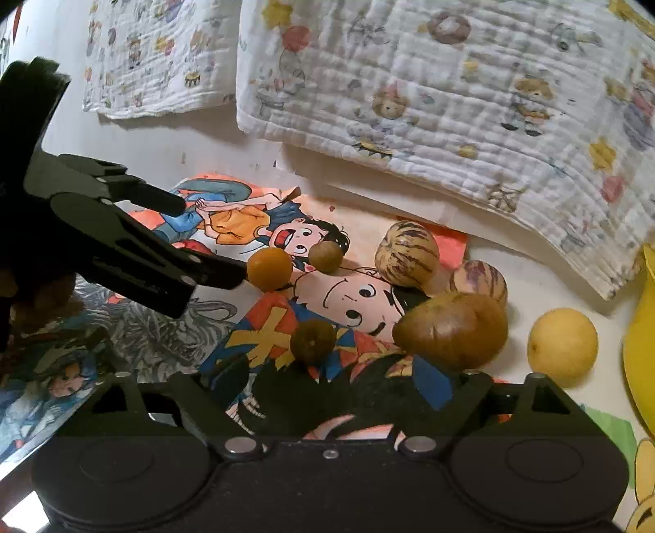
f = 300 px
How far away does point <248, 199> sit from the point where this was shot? It's roughly 35.2 cm from the lens.
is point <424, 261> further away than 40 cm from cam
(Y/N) N
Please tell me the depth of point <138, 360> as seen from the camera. Roughly 16.7 cm from the viewpoint.
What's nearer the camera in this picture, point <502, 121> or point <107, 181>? Point <107, 181> is nearer.
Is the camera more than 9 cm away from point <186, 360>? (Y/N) Y
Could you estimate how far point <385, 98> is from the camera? I'd estimate 22.8 cm.
